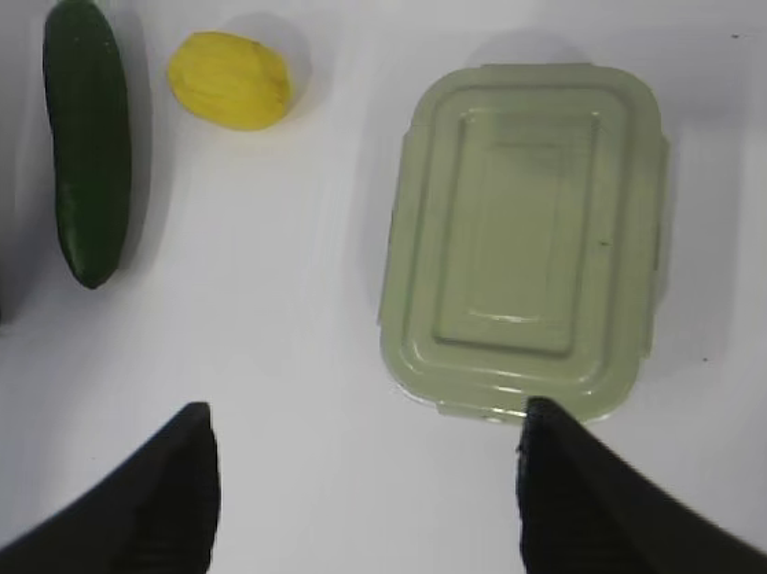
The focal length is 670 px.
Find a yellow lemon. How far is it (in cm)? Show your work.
Location: (227, 78)
Edges: (173, 58), (288, 102)
Span in pixels = √((288 − 173)² + (102 − 58)²) = 123 px
Real span ≈ 6.4 cm
Distance = focal length × real span / span in pixels = 670 × 6.4 / 123 = 34.9 cm
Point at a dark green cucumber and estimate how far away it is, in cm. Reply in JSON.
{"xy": [87, 96], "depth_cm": 38.3}
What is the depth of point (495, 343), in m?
0.276
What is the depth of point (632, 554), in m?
0.073
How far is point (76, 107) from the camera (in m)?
0.380
